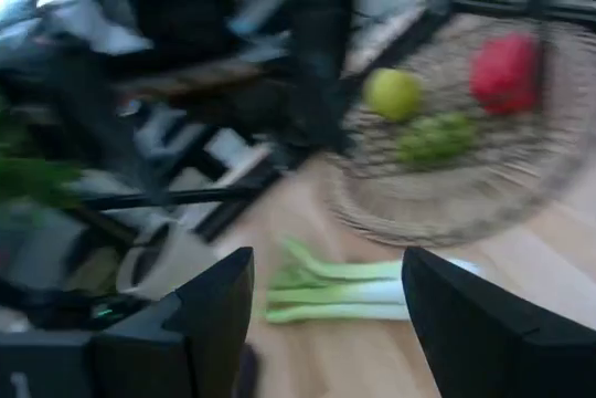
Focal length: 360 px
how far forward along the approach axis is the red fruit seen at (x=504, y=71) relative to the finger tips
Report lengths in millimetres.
Approximately 318 millimetres
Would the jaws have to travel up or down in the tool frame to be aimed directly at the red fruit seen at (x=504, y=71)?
Up
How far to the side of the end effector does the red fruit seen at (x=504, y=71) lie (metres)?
0.214 metres right
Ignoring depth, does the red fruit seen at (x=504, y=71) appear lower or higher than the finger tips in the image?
Higher
